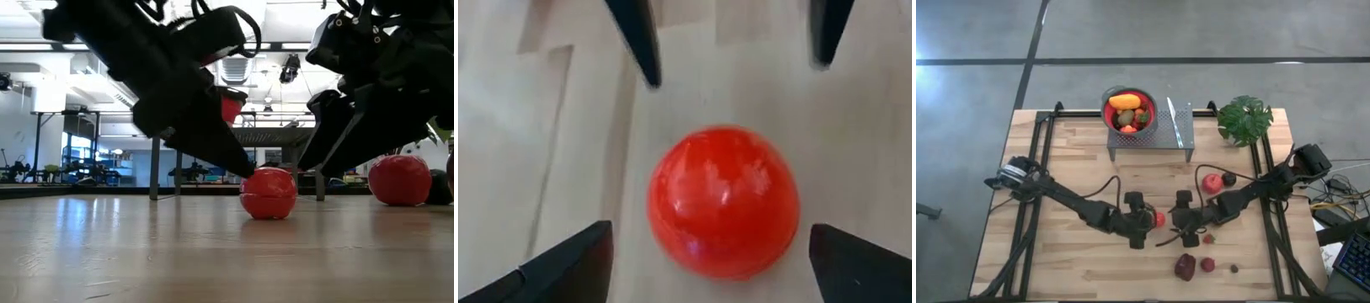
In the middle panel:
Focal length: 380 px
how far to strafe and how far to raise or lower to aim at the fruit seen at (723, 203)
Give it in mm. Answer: 4 mm to the right, 5 mm up.
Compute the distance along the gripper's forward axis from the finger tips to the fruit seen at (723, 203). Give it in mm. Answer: 13 mm.
